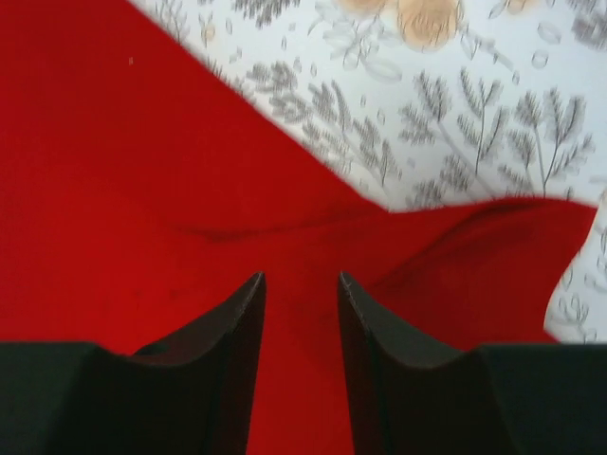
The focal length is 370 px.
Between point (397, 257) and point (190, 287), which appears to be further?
point (190, 287)

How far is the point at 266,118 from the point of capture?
220 millimetres

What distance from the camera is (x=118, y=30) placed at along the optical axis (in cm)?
24.9

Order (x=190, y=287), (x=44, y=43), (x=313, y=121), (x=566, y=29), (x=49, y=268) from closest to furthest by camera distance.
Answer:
1. (x=566, y=29)
2. (x=313, y=121)
3. (x=190, y=287)
4. (x=44, y=43)
5. (x=49, y=268)

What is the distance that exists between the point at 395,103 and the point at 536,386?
0.600 ft

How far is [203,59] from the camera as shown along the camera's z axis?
234 millimetres

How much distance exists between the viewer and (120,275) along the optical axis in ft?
0.90

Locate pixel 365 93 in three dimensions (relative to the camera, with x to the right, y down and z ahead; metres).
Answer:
(0.033, -0.074, 0.199)

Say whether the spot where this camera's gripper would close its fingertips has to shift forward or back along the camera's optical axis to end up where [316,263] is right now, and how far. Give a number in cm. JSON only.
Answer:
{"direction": "forward", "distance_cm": 6.2}

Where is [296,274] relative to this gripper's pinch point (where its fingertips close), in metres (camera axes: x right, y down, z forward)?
(-0.003, 0.006, 0.068)

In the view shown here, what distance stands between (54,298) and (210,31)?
24.3 centimetres

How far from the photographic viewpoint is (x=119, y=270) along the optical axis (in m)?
0.27

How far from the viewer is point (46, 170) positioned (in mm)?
293

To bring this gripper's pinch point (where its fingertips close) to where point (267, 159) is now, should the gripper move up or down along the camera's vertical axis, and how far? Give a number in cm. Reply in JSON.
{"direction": "up", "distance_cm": 6.1}

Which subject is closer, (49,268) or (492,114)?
(492,114)

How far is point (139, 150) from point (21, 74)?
5.41 inches

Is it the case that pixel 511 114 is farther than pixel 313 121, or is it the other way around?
pixel 313 121

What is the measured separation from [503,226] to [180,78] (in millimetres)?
205

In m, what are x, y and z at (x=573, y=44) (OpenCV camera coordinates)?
(0.119, -0.083, 0.163)

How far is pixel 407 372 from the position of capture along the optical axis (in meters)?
0.05

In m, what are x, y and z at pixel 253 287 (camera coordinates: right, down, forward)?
(-0.017, 0.019, 0.124)

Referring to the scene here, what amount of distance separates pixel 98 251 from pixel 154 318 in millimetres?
70

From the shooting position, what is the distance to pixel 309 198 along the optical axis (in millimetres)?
210

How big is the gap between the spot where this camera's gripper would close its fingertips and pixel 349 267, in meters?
0.06

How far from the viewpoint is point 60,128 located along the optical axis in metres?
0.28

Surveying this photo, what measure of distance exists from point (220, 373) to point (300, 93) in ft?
0.58

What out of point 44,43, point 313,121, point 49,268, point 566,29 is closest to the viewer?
point 566,29
